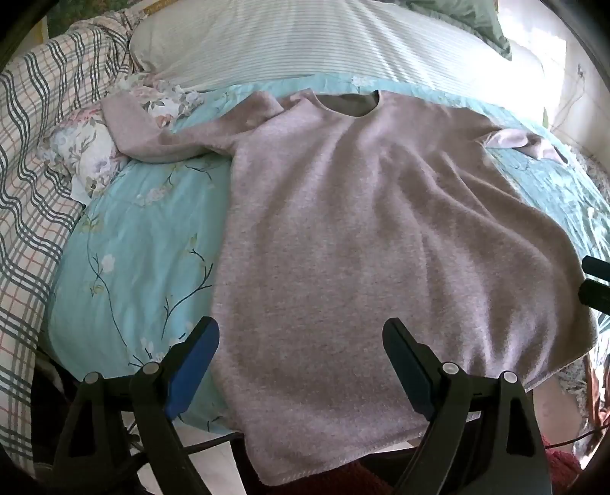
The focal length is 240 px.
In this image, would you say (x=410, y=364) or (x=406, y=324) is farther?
(x=406, y=324)

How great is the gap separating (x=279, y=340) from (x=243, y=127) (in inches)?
14.49

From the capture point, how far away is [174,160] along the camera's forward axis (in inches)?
13.80

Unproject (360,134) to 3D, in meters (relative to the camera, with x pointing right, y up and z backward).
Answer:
(0.095, 0.193, -0.328)

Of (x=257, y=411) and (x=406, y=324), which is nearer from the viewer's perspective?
(x=257, y=411)

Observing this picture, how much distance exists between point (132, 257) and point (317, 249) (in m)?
0.23

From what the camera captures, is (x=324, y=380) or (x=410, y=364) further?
(x=324, y=380)

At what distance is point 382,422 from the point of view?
12.9 centimetres

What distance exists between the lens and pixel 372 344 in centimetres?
16.3

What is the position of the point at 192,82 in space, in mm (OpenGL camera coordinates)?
(-305, 494, -479)

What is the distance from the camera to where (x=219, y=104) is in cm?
45.5

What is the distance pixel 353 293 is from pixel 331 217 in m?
0.09

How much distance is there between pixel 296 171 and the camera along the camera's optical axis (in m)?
0.28

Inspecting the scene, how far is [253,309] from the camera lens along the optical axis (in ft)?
0.61

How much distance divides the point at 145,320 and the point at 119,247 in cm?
13.5

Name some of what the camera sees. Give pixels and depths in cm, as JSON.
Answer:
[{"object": "floral quilt", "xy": [145, 213], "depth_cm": 28.6}]

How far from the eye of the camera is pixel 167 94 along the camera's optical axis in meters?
0.46

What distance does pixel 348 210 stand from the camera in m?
0.24
